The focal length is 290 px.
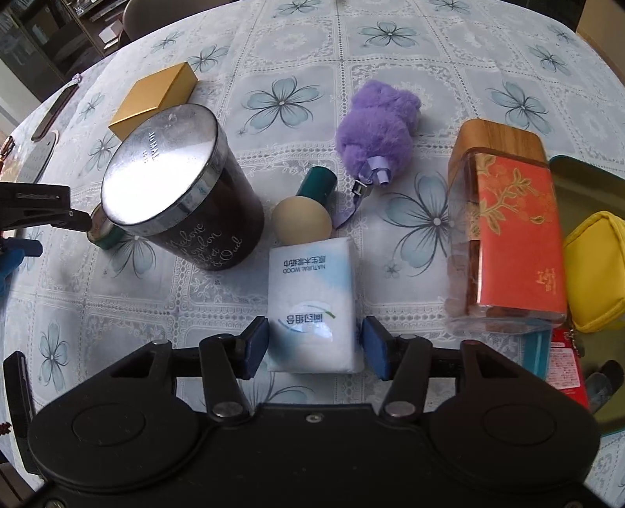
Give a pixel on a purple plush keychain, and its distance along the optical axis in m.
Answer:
(376, 126), 0.183 m

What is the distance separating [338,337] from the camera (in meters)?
0.128

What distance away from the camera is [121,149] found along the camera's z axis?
0.145 metres

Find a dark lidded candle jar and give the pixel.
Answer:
(182, 187)

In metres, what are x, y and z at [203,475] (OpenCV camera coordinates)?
(-0.019, 0.038, 0.037)

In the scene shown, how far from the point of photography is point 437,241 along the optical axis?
0.626 ft

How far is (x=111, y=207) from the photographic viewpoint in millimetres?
130

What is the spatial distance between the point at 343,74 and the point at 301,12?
20.0cm

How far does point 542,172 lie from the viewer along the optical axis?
0.418 feet

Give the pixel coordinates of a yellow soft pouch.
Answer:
(595, 269)

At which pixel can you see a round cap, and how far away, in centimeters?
(306,211), 17.5 centimeters

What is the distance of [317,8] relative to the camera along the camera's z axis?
1.095ft

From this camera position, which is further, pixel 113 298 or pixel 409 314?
pixel 113 298

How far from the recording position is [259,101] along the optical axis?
10.47 inches

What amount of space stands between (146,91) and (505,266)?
1.231ft

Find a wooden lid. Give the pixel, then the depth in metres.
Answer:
(500, 138), 0.140 metres

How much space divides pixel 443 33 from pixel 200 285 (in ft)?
1.346

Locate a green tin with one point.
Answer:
(586, 183)

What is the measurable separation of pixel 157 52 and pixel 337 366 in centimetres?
56.1

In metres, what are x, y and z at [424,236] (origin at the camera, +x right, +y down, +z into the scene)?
(0.077, -0.012, 0.193)

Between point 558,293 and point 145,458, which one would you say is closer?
point 145,458

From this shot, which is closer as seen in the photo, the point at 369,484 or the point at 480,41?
the point at 369,484

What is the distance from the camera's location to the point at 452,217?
0.582 feet
